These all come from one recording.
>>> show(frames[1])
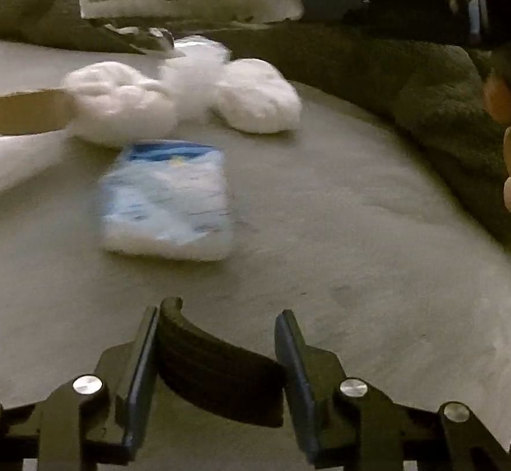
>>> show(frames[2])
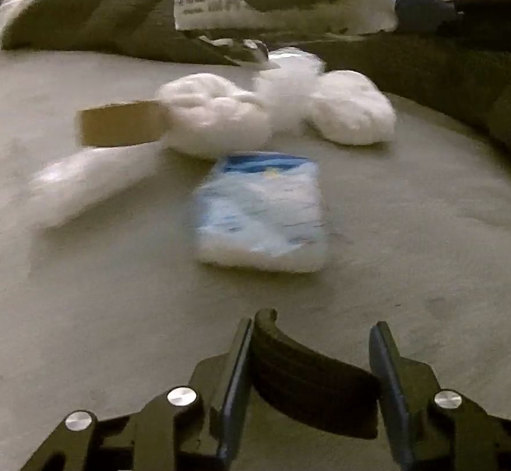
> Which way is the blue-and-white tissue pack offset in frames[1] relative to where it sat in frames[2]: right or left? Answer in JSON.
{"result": "left"}
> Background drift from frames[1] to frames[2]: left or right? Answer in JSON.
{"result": "right"}
